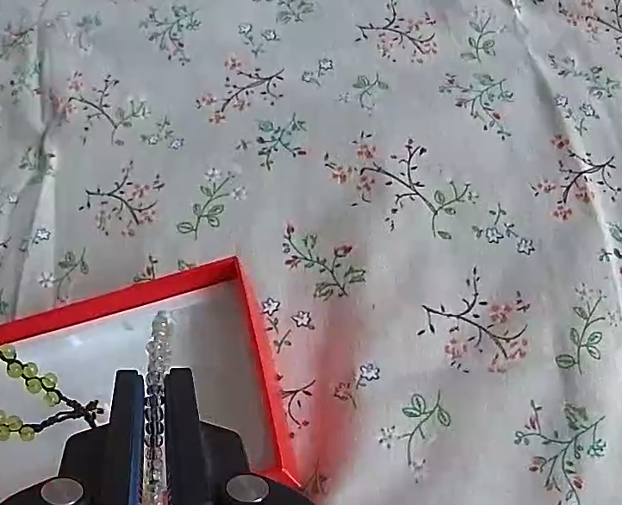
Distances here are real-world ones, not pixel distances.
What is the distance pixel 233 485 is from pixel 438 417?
0.170 metres

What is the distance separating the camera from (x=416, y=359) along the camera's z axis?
0.802ft

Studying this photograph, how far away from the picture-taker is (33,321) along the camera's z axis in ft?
0.735

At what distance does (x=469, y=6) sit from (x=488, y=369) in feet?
0.796

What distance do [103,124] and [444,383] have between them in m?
0.280

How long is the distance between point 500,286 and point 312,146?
13.5 centimetres

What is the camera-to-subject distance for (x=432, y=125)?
305 mm

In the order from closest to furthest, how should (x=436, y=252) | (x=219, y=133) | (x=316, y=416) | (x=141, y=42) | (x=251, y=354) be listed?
(x=251, y=354) → (x=316, y=416) → (x=436, y=252) → (x=219, y=133) → (x=141, y=42)

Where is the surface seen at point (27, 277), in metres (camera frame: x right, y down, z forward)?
(-0.175, 0.016, 0.296)

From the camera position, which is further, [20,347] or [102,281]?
[102,281]

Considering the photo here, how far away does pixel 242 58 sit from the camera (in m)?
0.352

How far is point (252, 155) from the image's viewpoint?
1.033 feet

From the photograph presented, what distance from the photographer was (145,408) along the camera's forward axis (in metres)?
0.101

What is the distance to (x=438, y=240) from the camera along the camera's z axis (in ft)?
0.902

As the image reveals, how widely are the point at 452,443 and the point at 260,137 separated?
8.14 inches

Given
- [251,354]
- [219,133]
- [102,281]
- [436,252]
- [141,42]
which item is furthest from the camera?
[141,42]

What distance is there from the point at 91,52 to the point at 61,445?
0.294 meters

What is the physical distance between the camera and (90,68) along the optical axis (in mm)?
360

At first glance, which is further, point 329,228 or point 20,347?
point 329,228

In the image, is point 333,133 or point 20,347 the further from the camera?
point 333,133

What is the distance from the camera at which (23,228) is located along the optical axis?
31.4 cm

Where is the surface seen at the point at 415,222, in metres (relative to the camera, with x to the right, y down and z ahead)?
(0.057, -0.015, 0.281)

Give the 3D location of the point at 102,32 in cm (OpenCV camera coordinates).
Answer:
(-15.2, -17.2, 36.1)
